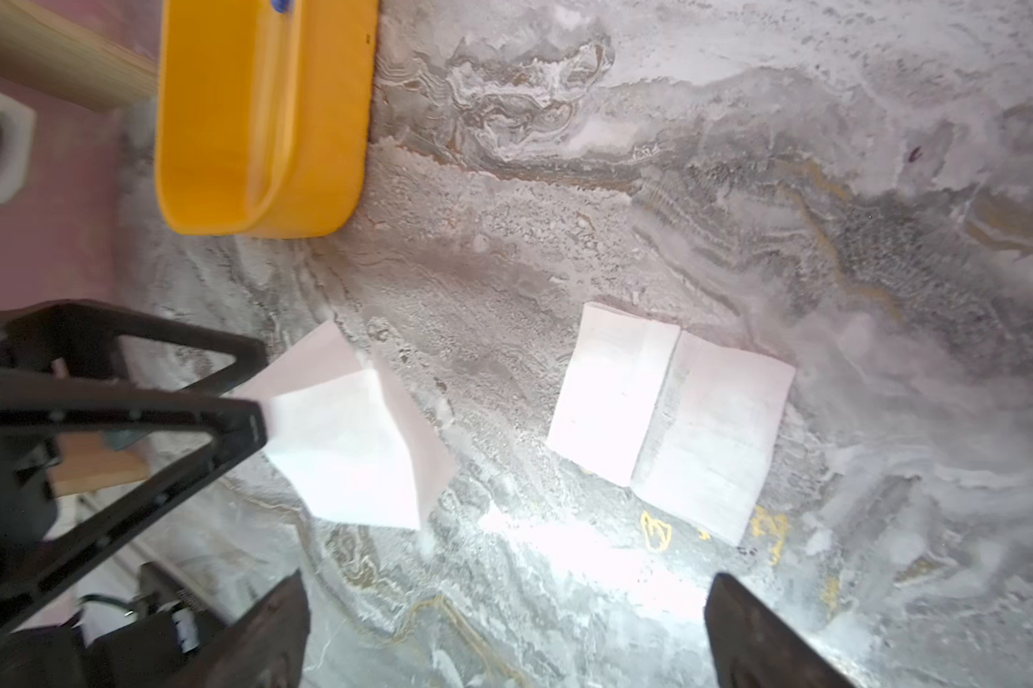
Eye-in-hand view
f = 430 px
I need the width of the white wipe near column 624, row 346. (Unit: centimeters) No need to be exact. Leave out the unit.
4
Find the depth of the white wipe near column 624, row 346. (Unit: centimeters) No need to be exact. Leave out the unit.
20
how long the white wipe near column 624, row 346 in real life
(Unit: centimeters) No need to be exact. Leave out the unit.
7
